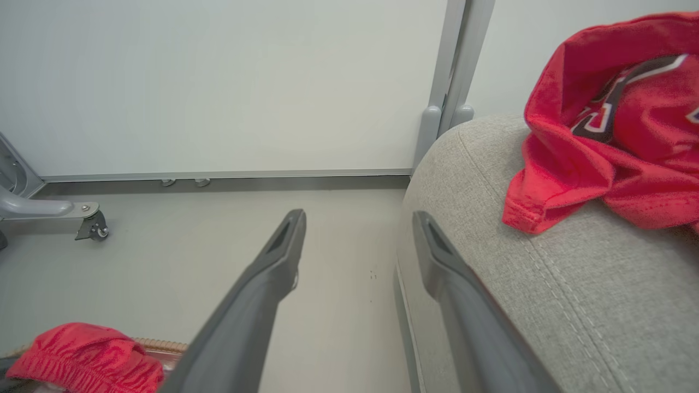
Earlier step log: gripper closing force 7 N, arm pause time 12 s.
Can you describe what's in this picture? Two dark gripper fingers reach over a pale floor beside a grey upholstered piece with red fabric on it, with more red fabric at the lower left and white panels behind.
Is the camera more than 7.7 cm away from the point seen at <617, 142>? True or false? true
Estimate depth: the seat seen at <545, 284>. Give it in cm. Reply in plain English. The seat seen at <545, 284> lies at roughly 15.9 cm from the camera.
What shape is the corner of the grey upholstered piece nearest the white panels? It is rounded.
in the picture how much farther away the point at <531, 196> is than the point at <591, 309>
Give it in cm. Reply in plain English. Taking the point at <591, 309> as the reference, the point at <531, 196> is farther away by 3.5 cm.
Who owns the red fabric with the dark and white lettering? The photo doesn't show who owns it, so I can't tell.
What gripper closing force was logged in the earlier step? The logged gripper closing force was 7 N.
